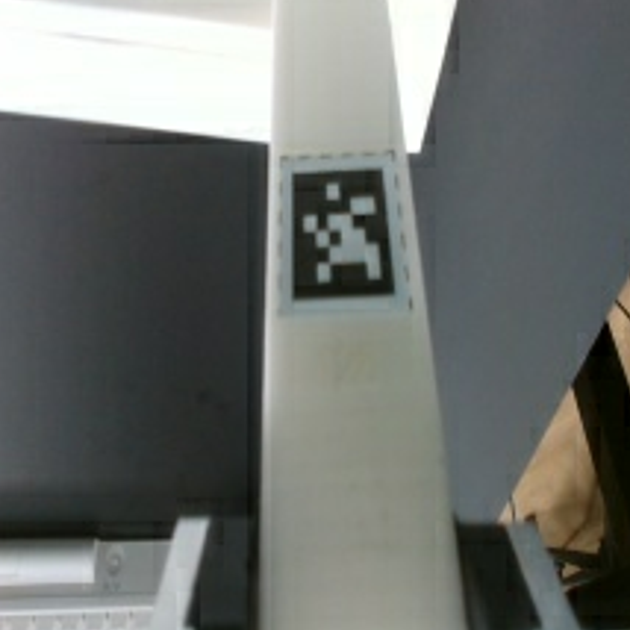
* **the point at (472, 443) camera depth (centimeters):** 38.6
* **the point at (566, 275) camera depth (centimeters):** 29.9
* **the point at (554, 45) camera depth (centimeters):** 22.0
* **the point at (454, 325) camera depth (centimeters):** 31.1
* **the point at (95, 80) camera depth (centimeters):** 16.5
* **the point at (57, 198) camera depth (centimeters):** 23.4
